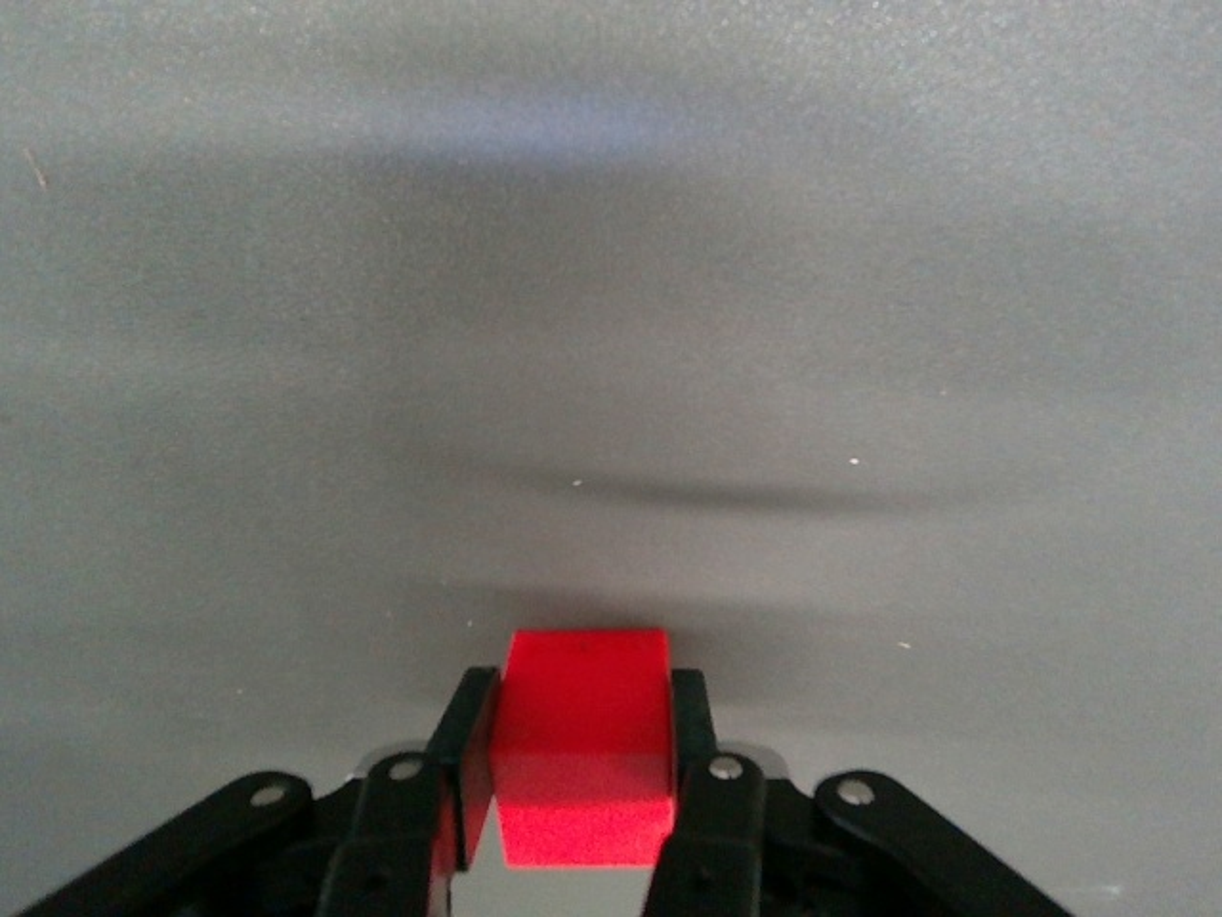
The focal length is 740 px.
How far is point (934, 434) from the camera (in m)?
0.14
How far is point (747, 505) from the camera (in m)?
0.15
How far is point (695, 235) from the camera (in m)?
0.13
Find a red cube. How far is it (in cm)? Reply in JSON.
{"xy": [583, 746], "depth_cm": 13.7}
